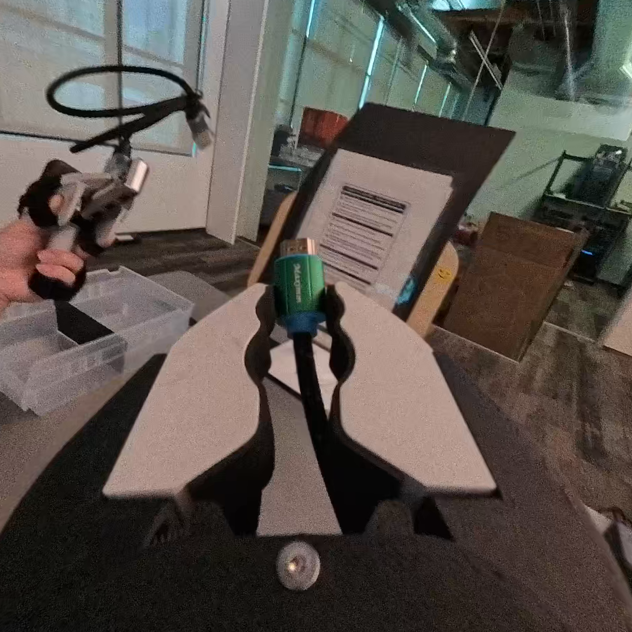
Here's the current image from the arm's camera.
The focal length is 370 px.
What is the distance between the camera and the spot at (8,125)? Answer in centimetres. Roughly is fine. It's 228 centimetres away.
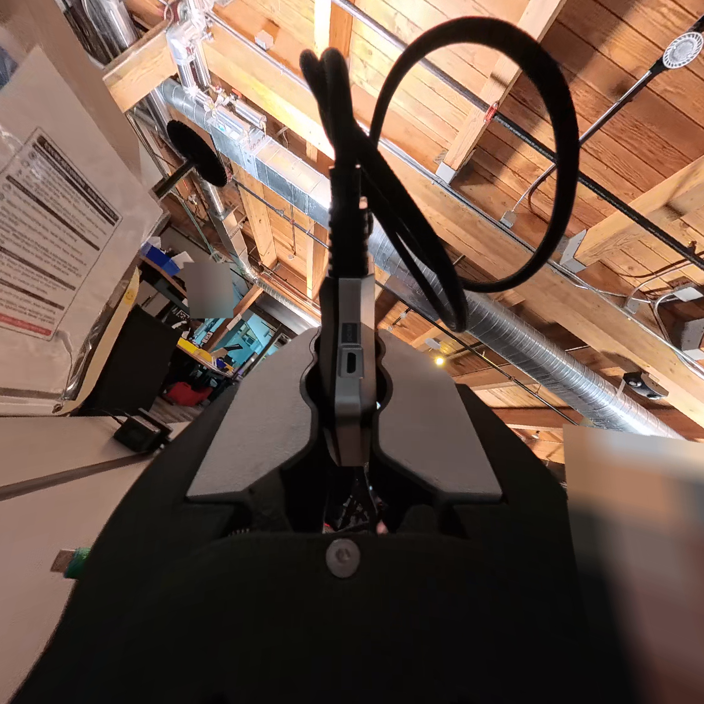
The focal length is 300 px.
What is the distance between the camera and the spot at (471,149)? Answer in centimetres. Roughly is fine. It's 221 centimetres away.
